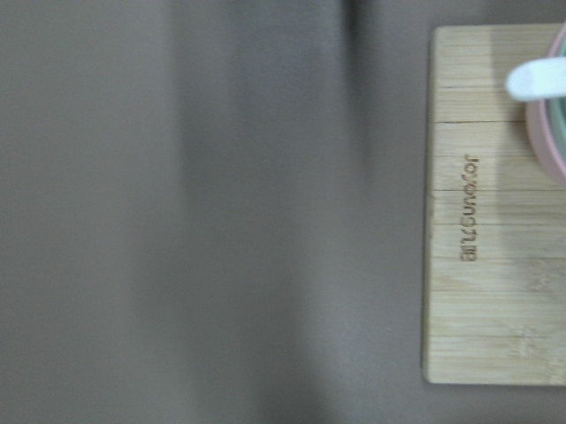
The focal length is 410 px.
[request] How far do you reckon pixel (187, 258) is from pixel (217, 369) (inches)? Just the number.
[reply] 3.4
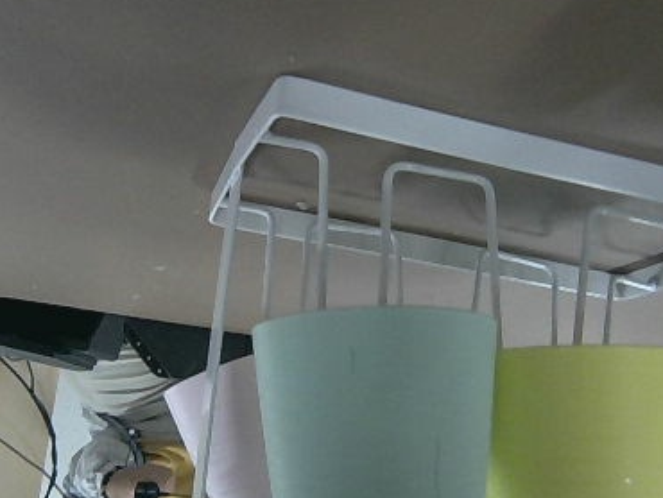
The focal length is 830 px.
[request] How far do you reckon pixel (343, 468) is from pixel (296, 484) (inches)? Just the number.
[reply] 0.7
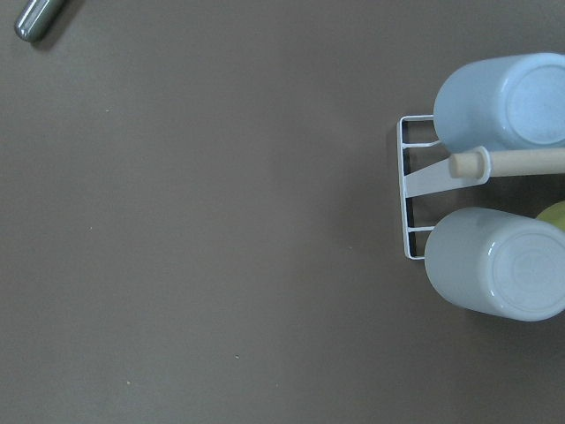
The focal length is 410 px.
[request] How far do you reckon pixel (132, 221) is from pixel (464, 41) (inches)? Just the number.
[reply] 13.3
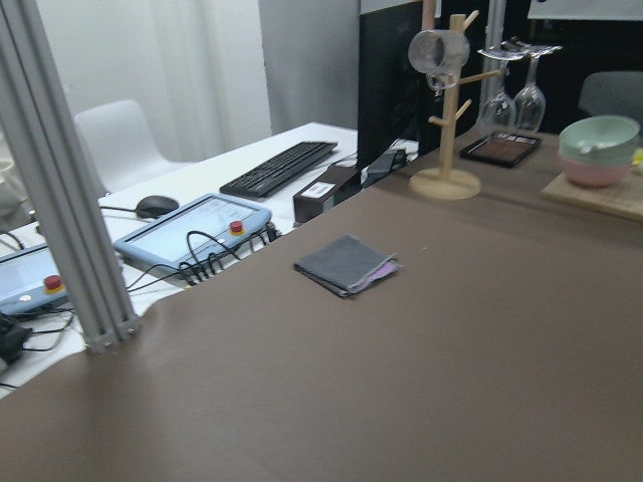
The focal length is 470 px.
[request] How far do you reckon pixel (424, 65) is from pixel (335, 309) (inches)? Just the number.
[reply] 18.2
